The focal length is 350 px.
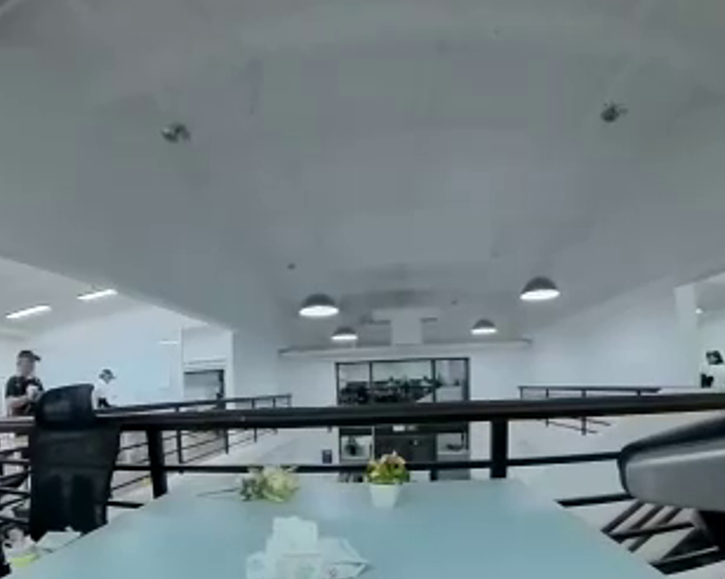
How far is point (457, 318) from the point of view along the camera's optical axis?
23.307ft

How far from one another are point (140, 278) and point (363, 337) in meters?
4.818

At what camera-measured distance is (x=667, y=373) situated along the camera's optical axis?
3531 mm

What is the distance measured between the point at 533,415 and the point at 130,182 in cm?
361.5

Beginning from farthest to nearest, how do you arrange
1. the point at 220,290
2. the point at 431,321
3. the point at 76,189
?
the point at 431,321 > the point at 220,290 > the point at 76,189

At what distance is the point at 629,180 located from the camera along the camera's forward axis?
3.622m

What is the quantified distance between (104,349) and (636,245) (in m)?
7.677

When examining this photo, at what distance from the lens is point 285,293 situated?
6726 mm

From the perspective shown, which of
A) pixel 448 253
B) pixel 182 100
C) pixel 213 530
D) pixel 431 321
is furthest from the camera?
pixel 431 321

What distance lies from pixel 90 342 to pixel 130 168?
3.535m

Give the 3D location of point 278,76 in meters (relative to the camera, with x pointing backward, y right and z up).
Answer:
(-2.832, -0.637, 1.754)

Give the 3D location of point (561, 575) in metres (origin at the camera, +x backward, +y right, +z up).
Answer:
(-0.416, 0.346, -0.443)

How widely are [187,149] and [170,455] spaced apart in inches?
133.53

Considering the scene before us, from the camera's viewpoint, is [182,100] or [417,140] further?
[417,140]

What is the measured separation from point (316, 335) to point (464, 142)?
5189 millimetres

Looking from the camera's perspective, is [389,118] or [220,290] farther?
[220,290]

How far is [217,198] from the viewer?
4.119 meters

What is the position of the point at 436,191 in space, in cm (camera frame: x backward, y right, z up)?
(-436.8, 87.2, 118.2)

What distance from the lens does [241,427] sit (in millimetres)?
1224

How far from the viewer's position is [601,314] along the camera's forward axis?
5021mm

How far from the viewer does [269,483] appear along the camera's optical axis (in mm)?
895

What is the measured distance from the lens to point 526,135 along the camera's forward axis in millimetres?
3494

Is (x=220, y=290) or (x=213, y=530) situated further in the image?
(x=220, y=290)
